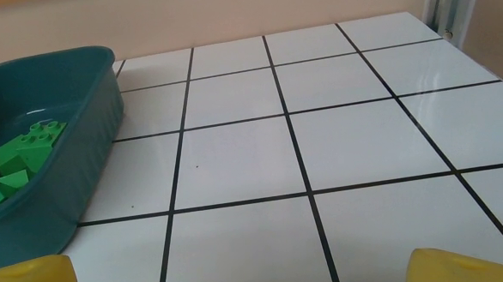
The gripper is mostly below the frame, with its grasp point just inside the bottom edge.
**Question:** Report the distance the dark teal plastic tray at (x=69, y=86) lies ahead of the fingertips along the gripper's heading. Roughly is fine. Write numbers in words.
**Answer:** Twenty-nine centimetres

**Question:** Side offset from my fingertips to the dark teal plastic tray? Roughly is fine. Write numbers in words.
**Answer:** Left eighteen centimetres

